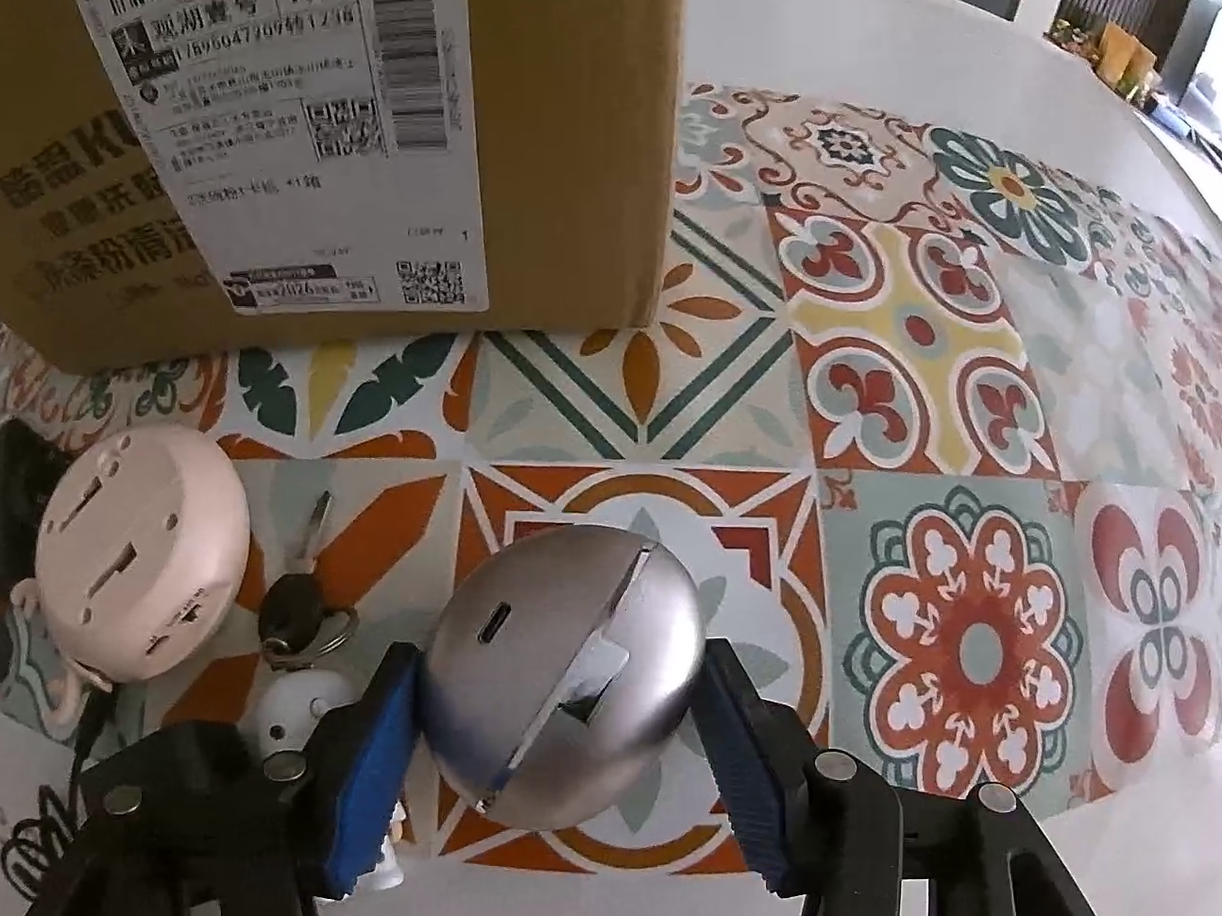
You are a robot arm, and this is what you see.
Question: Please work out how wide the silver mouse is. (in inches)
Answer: approximately 1.9in

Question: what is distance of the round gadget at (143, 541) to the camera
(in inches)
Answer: approximately 4.4in

